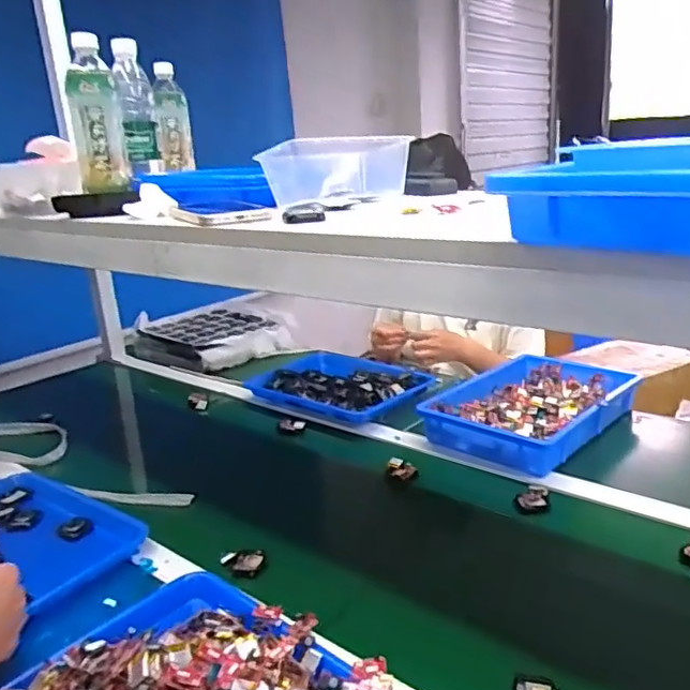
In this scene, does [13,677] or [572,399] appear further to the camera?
[572,399]

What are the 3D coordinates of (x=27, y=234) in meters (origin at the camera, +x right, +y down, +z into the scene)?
(-0.462, -0.163, 0.951)

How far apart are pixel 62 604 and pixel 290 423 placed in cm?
47.7

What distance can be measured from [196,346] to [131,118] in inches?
26.04

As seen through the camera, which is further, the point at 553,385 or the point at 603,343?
the point at 603,343

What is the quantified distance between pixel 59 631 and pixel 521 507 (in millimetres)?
558

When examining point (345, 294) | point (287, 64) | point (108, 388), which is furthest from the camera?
point (287, 64)

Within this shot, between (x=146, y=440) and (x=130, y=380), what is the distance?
0.17 metres

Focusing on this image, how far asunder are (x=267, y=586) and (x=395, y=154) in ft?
1.68

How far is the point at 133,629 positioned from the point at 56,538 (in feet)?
0.84

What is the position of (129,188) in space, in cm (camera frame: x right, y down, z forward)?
(-27.2, -19.9, 81.7)

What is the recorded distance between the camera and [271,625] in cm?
62.2

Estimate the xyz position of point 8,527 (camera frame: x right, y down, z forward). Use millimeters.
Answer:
(-439, 238, 861)

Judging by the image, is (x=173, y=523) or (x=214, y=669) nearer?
(x=214, y=669)

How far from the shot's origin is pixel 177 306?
179.7 cm

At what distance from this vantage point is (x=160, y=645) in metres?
0.56

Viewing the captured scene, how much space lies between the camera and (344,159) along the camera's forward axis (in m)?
0.68

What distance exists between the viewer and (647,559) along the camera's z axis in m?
0.72

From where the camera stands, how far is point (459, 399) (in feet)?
3.81

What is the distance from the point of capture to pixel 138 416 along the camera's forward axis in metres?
1.64

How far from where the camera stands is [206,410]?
124.5 cm

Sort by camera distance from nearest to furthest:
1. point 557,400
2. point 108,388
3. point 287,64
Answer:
point 557,400, point 108,388, point 287,64

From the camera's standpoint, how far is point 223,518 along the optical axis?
0.93 metres
